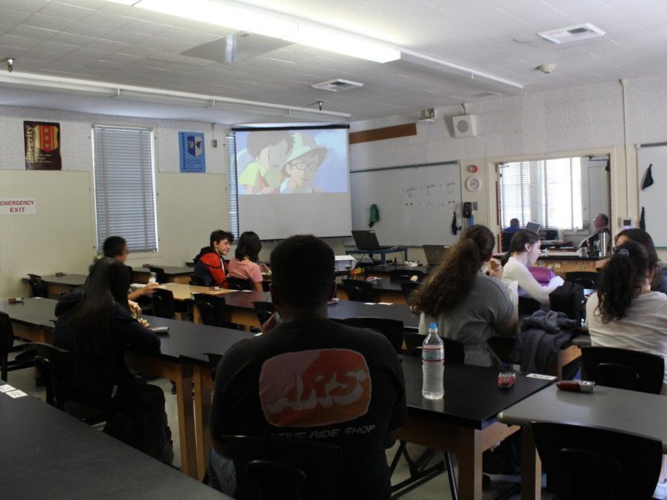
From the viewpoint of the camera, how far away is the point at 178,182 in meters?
9.30

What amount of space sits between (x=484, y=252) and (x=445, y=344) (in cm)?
70

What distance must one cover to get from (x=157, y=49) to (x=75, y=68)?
1120 mm

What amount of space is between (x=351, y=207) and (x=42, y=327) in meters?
6.84

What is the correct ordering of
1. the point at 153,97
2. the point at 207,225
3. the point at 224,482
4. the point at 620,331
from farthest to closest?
the point at 207,225
the point at 153,97
the point at 620,331
the point at 224,482

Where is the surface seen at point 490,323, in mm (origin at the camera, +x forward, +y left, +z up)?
(3055, -785, -369)

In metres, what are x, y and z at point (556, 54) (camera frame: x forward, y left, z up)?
(6.30, -2.30, 2.02)

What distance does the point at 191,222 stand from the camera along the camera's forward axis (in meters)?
9.45

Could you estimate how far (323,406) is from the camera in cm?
154

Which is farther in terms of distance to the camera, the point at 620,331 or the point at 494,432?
the point at 620,331

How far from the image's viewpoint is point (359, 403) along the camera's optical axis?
157 centimetres

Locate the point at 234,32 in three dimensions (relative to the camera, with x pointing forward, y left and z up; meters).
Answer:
(5.16, 0.83, 1.83)

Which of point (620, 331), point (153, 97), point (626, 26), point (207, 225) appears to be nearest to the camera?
point (620, 331)

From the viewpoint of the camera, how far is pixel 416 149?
381 inches

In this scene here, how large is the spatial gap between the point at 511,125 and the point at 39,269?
665 cm

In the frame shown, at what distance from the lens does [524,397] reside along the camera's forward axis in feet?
7.07

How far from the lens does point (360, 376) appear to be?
1.56 metres

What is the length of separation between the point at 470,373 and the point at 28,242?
6990 millimetres

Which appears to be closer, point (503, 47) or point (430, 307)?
point (430, 307)

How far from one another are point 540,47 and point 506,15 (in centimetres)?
116

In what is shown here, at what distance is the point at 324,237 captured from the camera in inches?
405

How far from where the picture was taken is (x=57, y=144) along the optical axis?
8.05 meters
